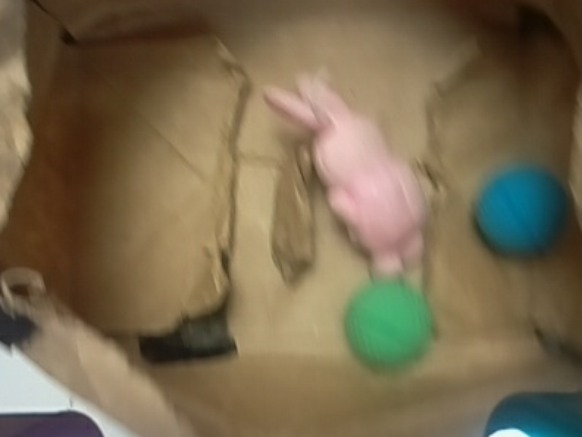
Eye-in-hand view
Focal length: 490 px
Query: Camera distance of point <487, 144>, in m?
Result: Close to 0.247 m.
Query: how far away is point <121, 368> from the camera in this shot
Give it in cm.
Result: That's 12.7 cm.
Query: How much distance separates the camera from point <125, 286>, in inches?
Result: 9.7 in, roughly.
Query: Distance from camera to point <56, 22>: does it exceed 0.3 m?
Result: no
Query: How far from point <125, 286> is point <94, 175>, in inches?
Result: That's roughly 2.4 in.
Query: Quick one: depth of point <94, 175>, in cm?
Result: Point <94, 175> sits about 25.4 cm away.
